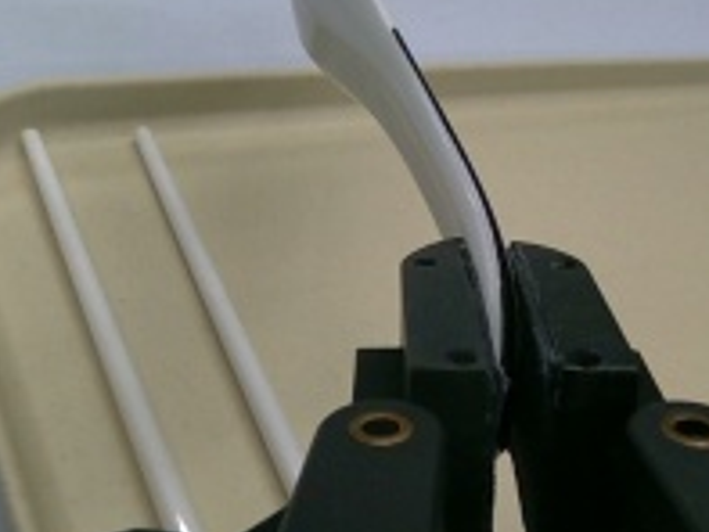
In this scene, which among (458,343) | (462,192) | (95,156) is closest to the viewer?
(458,343)

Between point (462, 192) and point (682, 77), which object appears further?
point (682, 77)

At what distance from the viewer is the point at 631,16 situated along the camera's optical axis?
1.118ft

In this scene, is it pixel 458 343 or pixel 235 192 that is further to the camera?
pixel 235 192

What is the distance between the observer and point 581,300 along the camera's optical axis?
3.54 inches

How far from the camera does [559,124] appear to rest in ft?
0.853

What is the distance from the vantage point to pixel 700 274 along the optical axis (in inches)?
9.34

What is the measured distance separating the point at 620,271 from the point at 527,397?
0.153m

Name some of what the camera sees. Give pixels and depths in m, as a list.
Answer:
- white spoon [394, 66]: 0.114 m

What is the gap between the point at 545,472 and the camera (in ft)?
0.259

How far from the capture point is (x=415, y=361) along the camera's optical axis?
8.1 centimetres

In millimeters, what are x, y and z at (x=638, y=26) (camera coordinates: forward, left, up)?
(337, -125, 104)

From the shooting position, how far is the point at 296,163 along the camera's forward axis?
20.5 cm

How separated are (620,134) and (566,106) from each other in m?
0.022

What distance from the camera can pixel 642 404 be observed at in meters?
0.078

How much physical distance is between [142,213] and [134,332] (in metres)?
0.032

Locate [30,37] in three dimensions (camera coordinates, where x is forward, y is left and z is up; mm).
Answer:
(206, 81, 58)

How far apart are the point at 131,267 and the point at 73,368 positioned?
0.027 m
